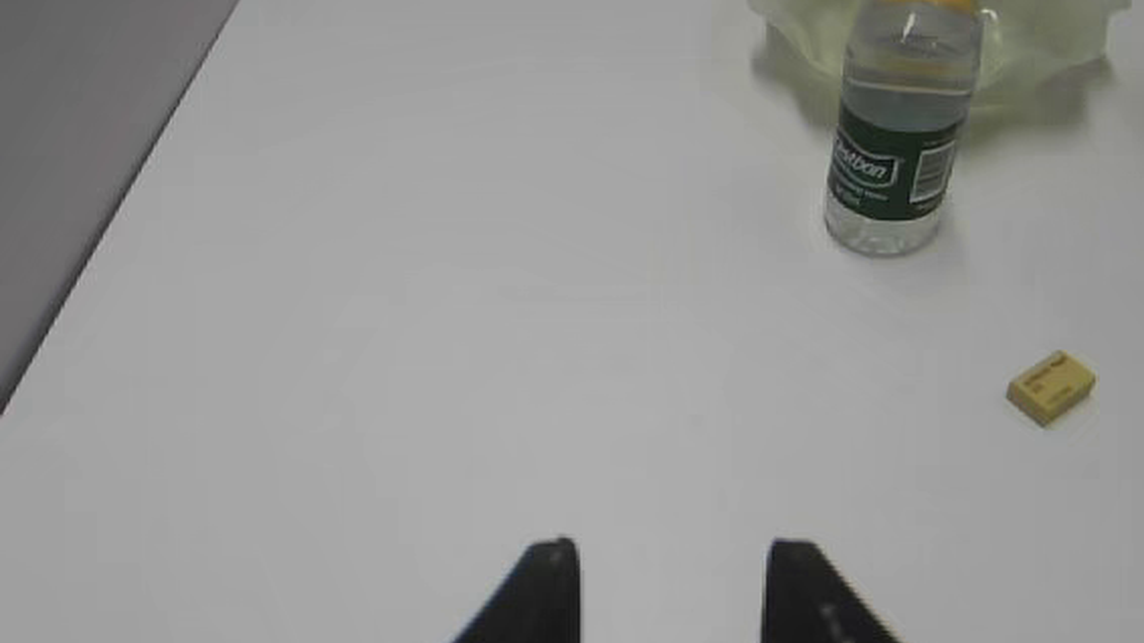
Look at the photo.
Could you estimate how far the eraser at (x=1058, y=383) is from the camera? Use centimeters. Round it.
I'd say 43 centimeters.
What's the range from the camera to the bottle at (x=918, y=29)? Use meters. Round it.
0.42 meters or so.
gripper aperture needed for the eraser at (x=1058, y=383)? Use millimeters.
Close to 23 millimeters.
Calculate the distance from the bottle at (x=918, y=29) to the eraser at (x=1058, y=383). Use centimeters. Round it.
Close to 16 centimeters.
